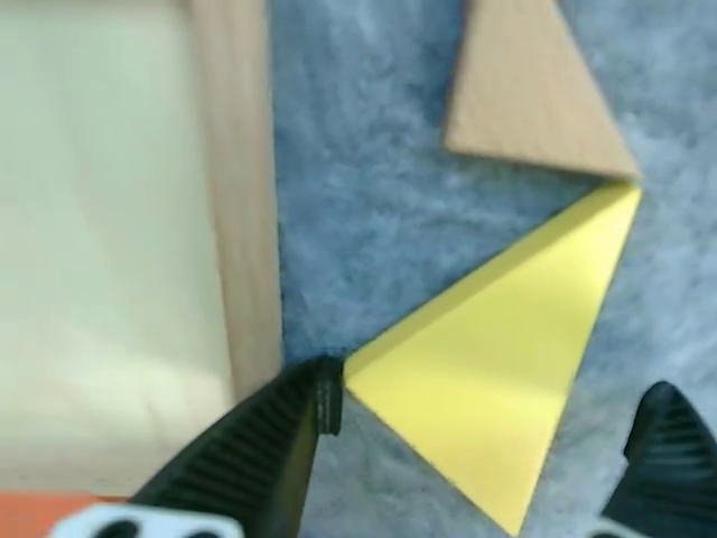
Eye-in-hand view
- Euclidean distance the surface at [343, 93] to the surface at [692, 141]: 6.3 centimeters
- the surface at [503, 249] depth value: 10.2 centimeters
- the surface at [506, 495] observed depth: 12.3 centimeters
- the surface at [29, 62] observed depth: 8.0 centimeters
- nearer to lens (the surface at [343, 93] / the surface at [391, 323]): the surface at [343, 93]
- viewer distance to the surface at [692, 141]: 9.1 centimeters
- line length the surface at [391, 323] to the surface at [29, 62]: 8.0 centimeters
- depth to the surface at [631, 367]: 11.6 centimeters
